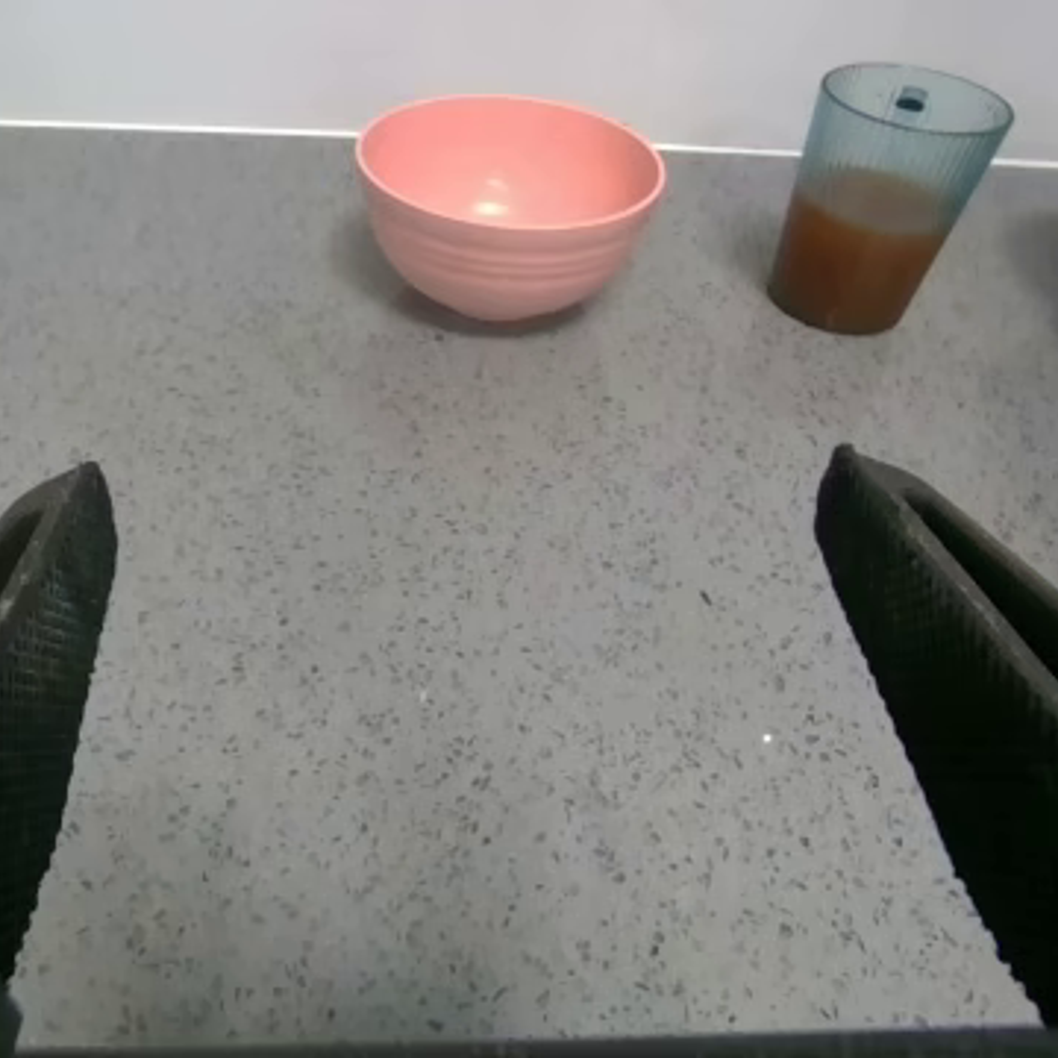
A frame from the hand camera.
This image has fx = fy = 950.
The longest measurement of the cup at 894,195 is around 13.0 centimetres.
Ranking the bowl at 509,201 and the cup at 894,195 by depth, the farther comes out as the bowl.
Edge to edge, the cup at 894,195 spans 7.4 centimetres.
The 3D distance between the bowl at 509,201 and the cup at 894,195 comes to 19.0 centimetres.
